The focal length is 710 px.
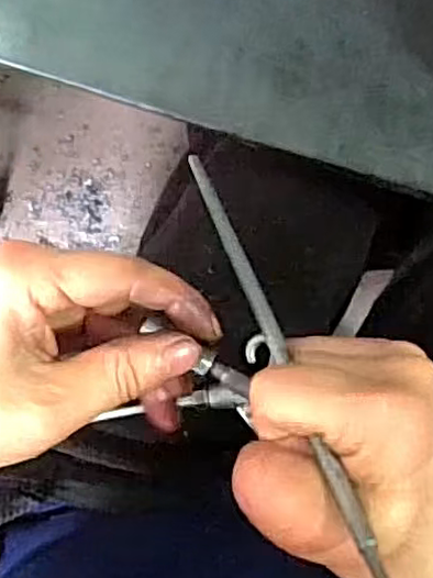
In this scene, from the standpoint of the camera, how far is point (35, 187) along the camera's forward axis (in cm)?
89.9

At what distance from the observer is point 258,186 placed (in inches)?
15.42

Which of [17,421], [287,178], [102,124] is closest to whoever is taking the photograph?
[17,421]

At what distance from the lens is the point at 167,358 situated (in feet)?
0.79

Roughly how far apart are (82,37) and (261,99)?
89 millimetres

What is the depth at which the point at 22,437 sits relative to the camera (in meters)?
0.22

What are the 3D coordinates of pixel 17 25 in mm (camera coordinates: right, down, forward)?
(-95, -125, 322)

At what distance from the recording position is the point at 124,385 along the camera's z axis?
0.770 ft

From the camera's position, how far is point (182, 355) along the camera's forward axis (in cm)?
24.4

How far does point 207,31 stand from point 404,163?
10.9 centimetres

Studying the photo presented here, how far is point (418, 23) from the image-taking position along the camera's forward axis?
31.9 cm

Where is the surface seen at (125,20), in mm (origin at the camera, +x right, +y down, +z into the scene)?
(-43, -127, 324)

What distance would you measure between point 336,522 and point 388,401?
4.0 centimetres

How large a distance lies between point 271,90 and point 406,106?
0.06 metres

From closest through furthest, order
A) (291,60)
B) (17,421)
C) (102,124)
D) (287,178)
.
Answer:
(17,421), (291,60), (287,178), (102,124)

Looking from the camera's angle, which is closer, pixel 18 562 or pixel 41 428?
pixel 41 428

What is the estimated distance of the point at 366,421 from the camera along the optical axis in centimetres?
22.1

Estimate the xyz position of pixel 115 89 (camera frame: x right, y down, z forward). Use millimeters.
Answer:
(-48, -94, 325)

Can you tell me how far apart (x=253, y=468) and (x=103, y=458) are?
7.83 inches

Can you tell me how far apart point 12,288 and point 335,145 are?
0.552ft

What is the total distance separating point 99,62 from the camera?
32.4cm

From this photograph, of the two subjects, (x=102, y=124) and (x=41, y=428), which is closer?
(x=41, y=428)

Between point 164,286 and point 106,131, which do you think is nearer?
point 164,286
